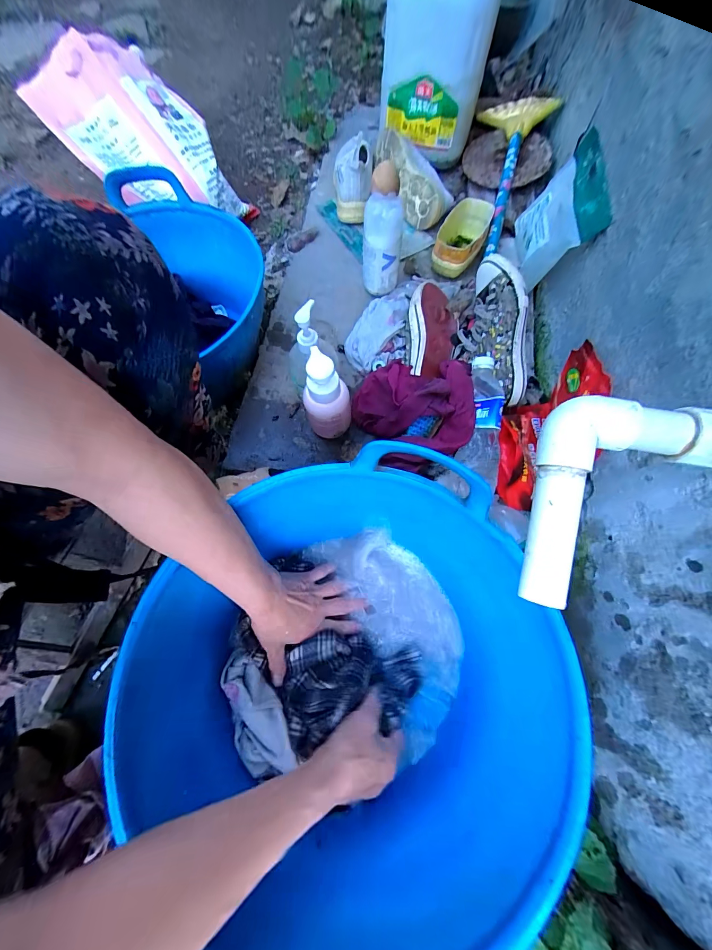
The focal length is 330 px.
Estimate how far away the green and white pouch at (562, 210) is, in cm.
58.7
